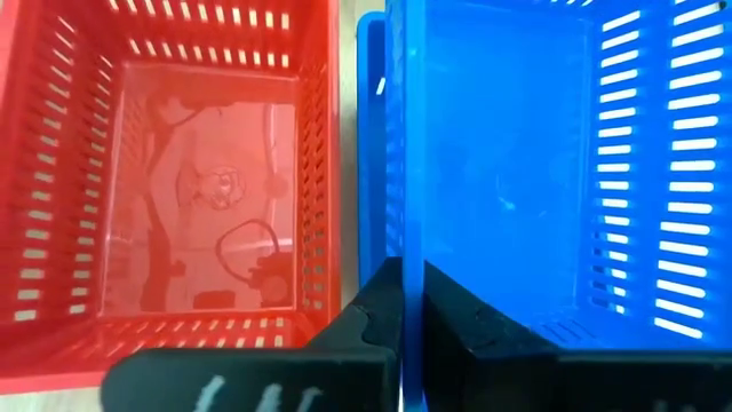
1. Which of the spot at (522,176) and the spot at (69,343) is the camera farther from?
The spot at (522,176).
2. For this image, determine the depth of the spot at (29,111).
12.6 cm.
3. Depth reading at the spot at (28,71)?
12.6 cm.
